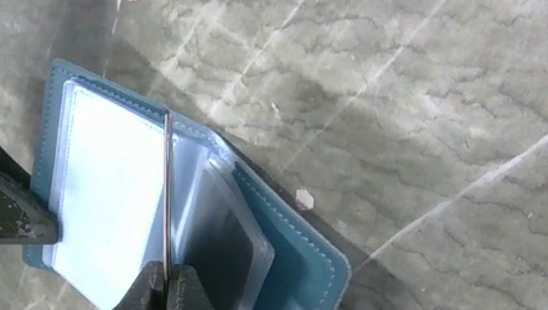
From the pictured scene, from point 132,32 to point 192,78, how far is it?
0.137 feet

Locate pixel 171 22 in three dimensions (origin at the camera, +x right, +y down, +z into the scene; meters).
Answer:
(-0.040, -0.050, 0.207)

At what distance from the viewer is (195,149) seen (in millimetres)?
189

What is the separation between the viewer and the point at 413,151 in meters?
0.152

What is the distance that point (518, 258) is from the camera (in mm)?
138

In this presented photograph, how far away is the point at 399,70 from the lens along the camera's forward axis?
15.3 centimetres

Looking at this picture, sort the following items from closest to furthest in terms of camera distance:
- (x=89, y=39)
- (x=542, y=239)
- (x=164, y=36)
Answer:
(x=542, y=239) → (x=164, y=36) → (x=89, y=39)

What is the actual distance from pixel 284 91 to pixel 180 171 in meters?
0.048

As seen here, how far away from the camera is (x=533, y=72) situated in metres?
0.134

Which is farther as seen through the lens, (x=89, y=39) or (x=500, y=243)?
(x=89, y=39)

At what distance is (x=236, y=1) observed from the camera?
0.187 metres

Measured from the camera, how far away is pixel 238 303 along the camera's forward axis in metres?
0.177

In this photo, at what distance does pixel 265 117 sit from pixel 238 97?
0.045ft

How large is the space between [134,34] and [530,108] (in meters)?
0.150

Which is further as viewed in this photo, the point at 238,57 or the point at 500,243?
the point at 238,57

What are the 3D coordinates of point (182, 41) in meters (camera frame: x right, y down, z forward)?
(-0.035, -0.042, 0.204)

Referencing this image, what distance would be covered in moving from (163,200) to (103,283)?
5.7 cm

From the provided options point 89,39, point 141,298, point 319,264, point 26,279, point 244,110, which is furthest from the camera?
point 26,279

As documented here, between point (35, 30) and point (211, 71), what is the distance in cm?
13.1

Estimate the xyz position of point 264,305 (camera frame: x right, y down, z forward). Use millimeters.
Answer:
(-3, 51, 179)

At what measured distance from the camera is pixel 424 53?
0.149 meters

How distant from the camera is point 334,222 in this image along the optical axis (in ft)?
0.554

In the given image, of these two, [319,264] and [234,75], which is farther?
[234,75]
